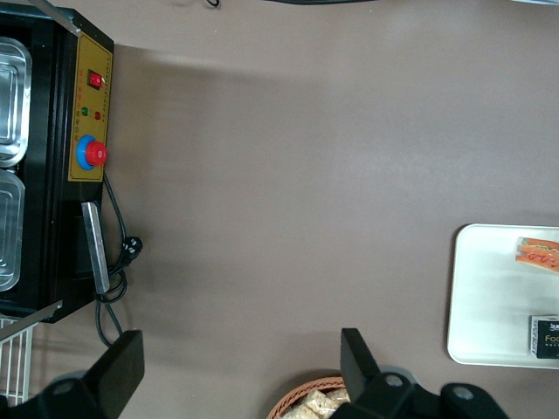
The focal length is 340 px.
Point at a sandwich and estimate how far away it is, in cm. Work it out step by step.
Location: (537, 253)
Edges: (535, 267), (542, 239)
Span in the image = √((542 − 535)² + (267 − 239)²) = 29 px
Actual span ≈ 5.1 cm
Distance from the camera = focal length × actual span / span in the image = 340 × 5.1 / 29 = 59.8 cm
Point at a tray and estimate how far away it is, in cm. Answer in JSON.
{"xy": [489, 297], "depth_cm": 60.3}
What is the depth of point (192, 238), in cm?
60.7
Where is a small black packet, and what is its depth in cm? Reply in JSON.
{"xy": [543, 336], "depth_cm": 58.5}
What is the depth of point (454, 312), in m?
0.604
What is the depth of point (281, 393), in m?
0.627
